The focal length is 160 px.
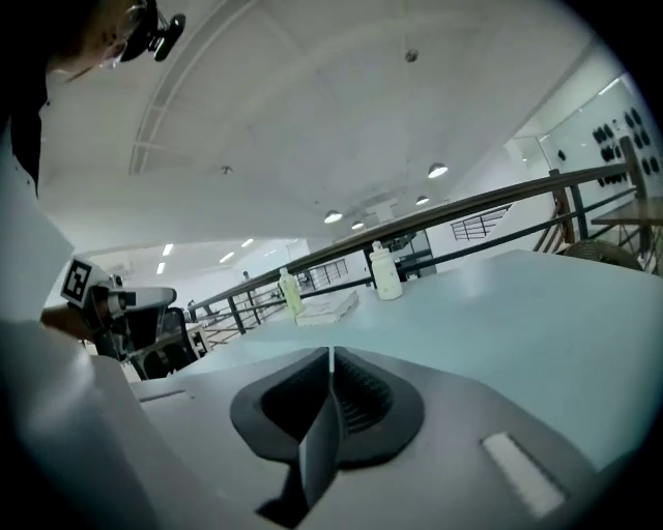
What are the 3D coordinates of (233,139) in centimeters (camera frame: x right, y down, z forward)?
(-169.4, -225.5, 201.1)

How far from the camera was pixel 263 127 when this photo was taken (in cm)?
208.6

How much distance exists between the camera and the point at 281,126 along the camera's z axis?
87.33 inches

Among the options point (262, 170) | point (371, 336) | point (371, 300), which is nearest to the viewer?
point (371, 336)

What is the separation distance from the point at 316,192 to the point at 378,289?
15.947 ft

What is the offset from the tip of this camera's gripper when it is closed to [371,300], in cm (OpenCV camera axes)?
(16.3, 7.2, 47.4)

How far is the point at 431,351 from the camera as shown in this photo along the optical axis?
0.21m

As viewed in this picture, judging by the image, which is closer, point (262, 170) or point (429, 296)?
point (429, 296)

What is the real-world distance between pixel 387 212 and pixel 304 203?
3.49 meters

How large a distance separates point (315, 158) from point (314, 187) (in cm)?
107.7

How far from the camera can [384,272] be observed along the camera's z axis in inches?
19.48

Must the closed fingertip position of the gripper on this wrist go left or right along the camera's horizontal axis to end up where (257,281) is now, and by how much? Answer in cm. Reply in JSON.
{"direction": "left", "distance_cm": 58.5}

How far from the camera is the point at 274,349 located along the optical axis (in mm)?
415

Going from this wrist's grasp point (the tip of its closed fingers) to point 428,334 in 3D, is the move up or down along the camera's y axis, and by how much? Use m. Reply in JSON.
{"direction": "down", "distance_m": 0.073}

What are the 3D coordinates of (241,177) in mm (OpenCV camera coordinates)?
(-1948, -1991, 2890)

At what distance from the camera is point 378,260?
50.2cm

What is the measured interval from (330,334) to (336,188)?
5.29 metres

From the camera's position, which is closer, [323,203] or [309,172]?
[309,172]

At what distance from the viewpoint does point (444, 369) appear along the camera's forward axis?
163mm

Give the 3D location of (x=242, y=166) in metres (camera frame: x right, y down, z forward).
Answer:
(-1.806, -2.103, 2.645)

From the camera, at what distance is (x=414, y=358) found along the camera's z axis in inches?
8.28

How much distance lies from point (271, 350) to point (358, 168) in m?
5.07

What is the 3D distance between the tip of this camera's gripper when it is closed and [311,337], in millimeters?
358

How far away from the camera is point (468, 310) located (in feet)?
0.87

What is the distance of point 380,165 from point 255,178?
3546 mm

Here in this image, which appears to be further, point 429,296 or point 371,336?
point 429,296

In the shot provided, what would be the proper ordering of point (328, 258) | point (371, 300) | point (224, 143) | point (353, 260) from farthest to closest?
1. point (353, 260)
2. point (224, 143)
3. point (328, 258)
4. point (371, 300)
